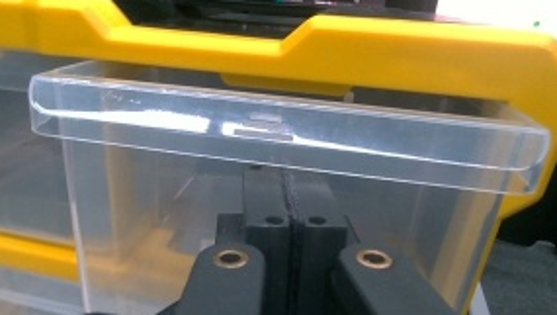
**From this vantage point, how far off is the surface at (423, 161)?**
8.9 centimetres.

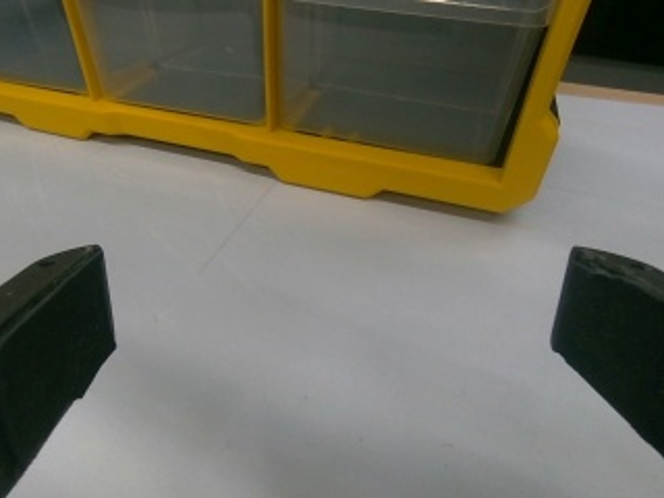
**From this vantage point, how far off is the surface at (46, 287)?**
6.8 centimetres.

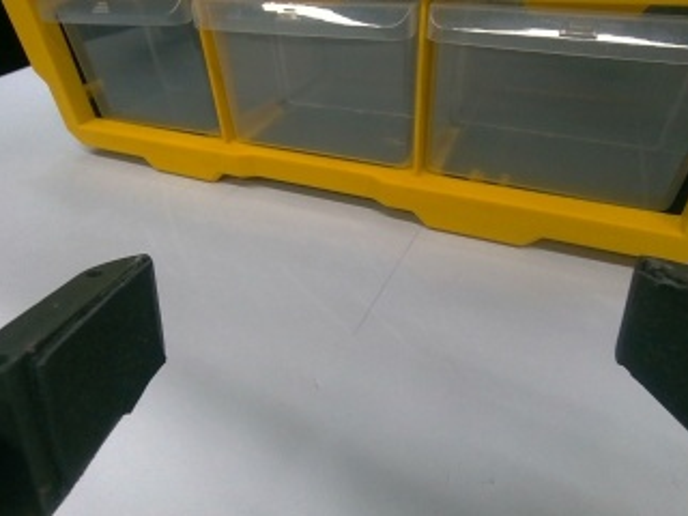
**From this vantage point, how far off is the surface at (22, 29)?**
29.5 centimetres.

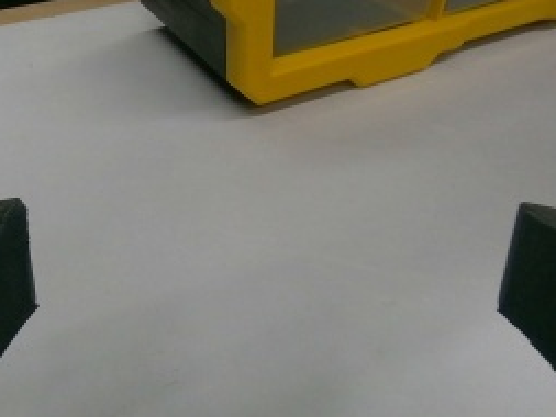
**From this vantage point, how far off is the surface at (486, 205)?**
21.3 centimetres.

